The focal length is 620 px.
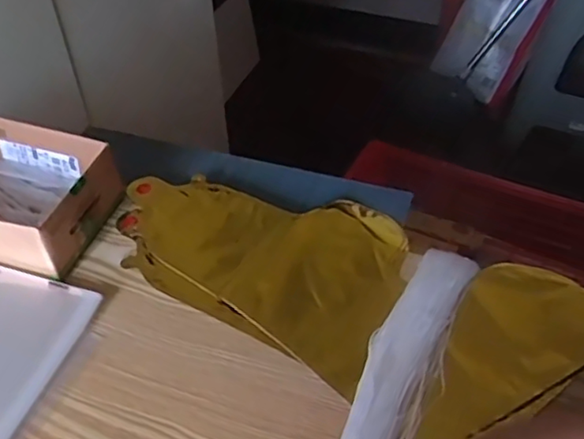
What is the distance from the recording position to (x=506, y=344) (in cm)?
52.3

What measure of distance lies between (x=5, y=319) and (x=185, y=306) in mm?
157

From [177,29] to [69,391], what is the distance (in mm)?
1237

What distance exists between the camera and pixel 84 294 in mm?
542

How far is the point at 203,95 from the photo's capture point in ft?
5.569

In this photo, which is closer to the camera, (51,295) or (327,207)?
(51,295)

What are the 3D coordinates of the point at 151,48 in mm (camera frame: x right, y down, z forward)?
(-350, -426, 1550)

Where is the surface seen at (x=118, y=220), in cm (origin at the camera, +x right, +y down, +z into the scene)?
(-17.7, 0.1, 62.8)

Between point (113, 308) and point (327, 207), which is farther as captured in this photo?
point (327, 207)

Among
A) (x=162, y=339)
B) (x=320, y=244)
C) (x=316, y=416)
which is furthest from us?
(x=320, y=244)

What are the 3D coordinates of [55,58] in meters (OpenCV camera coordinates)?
(-0.370, -0.251, 0.963)

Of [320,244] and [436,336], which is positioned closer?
[436,336]

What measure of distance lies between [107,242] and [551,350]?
0.413 meters

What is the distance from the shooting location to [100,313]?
0.546m

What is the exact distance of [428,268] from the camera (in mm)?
560

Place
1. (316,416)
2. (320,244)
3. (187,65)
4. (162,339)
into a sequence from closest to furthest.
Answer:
(316,416) → (162,339) → (320,244) → (187,65)

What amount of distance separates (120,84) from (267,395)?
4.090 ft

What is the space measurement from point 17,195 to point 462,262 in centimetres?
44.3

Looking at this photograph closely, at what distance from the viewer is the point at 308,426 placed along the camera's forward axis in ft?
1.546

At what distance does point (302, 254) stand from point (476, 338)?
0.560 ft

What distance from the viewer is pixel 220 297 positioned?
1.826ft

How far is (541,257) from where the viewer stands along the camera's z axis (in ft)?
3.905

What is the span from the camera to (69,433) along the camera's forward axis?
46.6 cm
